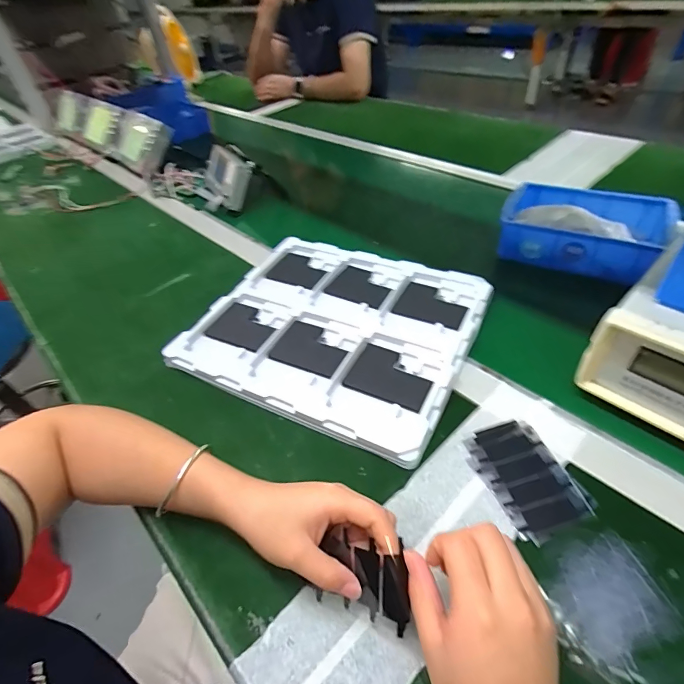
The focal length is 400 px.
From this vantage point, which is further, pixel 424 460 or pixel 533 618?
pixel 424 460

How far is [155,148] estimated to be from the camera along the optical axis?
3.102 feet

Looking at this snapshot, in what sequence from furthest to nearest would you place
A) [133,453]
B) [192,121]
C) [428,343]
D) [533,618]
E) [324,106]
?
1. [324,106]
2. [192,121]
3. [428,343]
4. [133,453]
5. [533,618]

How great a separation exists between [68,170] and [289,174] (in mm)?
575

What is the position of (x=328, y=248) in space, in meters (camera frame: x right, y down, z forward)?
(-0.020, -0.143, 0.609)

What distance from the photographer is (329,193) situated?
1.324 m

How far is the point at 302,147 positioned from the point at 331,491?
3.501ft

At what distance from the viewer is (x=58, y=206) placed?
34.71 inches

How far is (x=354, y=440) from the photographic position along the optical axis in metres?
0.375

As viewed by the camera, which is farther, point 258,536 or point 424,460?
point 424,460

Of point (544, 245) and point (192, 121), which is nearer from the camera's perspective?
point (544, 245)

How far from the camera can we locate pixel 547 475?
34.4 centimetres

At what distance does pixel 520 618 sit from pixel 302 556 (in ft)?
0.434

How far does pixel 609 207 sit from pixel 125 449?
68.4 cm

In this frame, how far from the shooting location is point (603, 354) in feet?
1.181

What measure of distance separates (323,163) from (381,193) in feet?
0.687

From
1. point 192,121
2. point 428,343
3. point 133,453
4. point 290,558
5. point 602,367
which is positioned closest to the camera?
point 290,558

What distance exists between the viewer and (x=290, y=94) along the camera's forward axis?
133.5 cm

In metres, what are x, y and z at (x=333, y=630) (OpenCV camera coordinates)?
(-0.006, 0.203, 0.280)

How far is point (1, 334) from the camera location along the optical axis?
1.026m

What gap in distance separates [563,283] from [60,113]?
1502 millimetres

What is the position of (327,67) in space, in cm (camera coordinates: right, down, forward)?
(-5.2, -99.4, 143.7)

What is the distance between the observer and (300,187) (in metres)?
1.290
